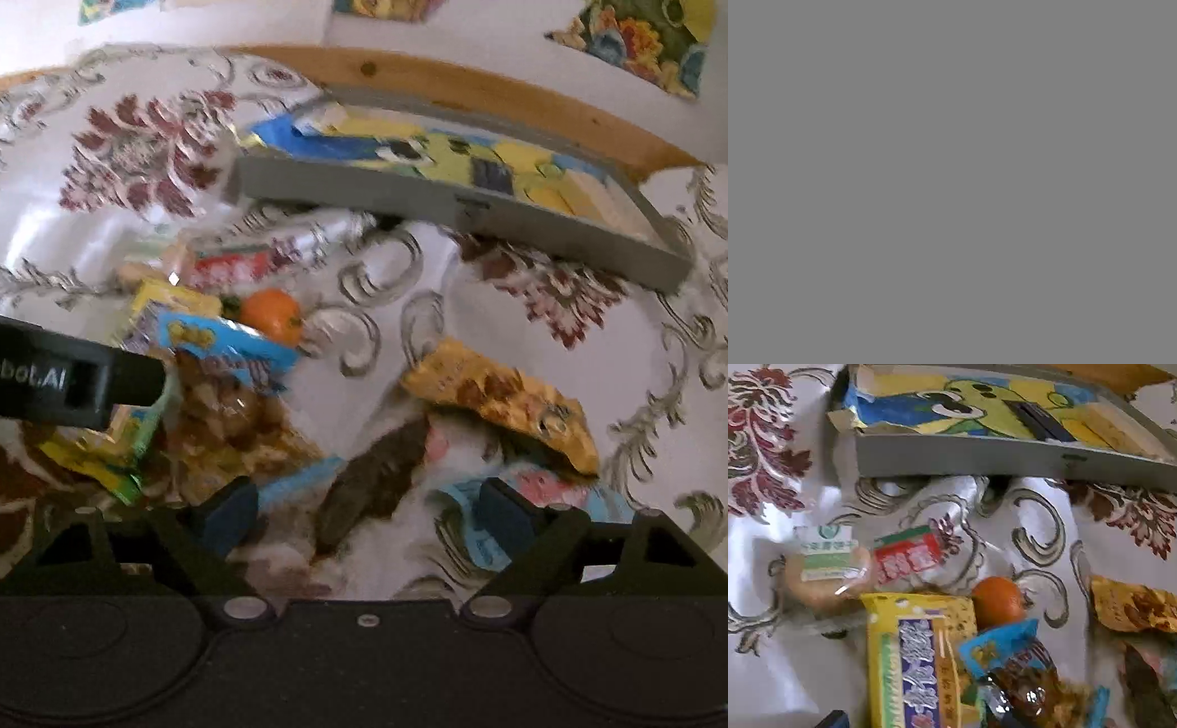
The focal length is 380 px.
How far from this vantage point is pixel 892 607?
176mm

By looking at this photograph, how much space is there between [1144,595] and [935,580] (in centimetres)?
15.8

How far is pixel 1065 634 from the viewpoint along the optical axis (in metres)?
0.226

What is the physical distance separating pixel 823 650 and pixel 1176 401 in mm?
529

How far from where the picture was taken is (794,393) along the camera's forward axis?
30.3cm

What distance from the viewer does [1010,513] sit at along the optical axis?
0.894 ft

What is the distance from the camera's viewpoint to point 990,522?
267mm

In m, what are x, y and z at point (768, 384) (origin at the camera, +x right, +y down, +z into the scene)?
(-0.159, -0.156, 0.293)

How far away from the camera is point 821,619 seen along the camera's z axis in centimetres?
19.8

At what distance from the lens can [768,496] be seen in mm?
248

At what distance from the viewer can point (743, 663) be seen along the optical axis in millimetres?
157

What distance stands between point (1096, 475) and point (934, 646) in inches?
9.03

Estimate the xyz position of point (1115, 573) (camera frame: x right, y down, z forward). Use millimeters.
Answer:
(125, 16, 270)

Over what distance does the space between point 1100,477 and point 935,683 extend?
24.6 cm

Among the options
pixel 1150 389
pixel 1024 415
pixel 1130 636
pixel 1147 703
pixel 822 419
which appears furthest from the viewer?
pixel 1150 389

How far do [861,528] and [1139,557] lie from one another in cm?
21.6

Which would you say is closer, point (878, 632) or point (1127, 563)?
point (878, 632)

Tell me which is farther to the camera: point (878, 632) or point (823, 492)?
point (823, 492)

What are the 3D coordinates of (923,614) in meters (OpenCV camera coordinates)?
(-0.014, 0.033, 0.177)

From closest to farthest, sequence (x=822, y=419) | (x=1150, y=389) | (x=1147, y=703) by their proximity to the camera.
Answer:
(x=1147, y=703) → (x=822, y=419) → (x=1150, y=389)

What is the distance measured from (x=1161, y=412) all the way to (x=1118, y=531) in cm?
27.8

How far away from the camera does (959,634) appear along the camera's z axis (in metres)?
0.174

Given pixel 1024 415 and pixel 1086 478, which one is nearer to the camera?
pixel 1086 478
